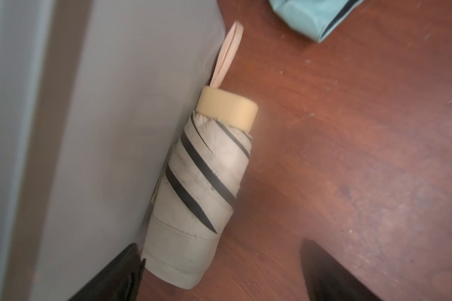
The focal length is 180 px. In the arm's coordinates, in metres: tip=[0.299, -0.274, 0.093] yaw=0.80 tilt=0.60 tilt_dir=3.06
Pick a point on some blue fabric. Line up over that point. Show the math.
Blue fabric: at (313, 6)
Where the gripper would land: (257, 202)
Offset right in the image ≈ 0.044 m
Offset up in the image ≈ 0.138 m
Image right, in the arm's axes = (cos(yaw), sin(yaw)) = (cos(0.80), sin(0.80)) = (0.697, 0.717)
Image up, in the arm's axes = (-sin(yaw), cos(yaw)) = (-0.717, 0.697)
Move = offset right * image right + offset up * image up = 0.044 * (0.697, 0.717) + 0.138 * (-0.717, 0.697) = (-0.068, 0.128) m
Goal = tip + move = (0.299, -0.274) + (-0.068, 0.128) = (0.231, -0.146) m
Length of the move = sqrt((-0.068)^2 + 0.128^2) = 0.145 m
Already lined up (within 0.02 m)? 0.145 >= 0.02, so no
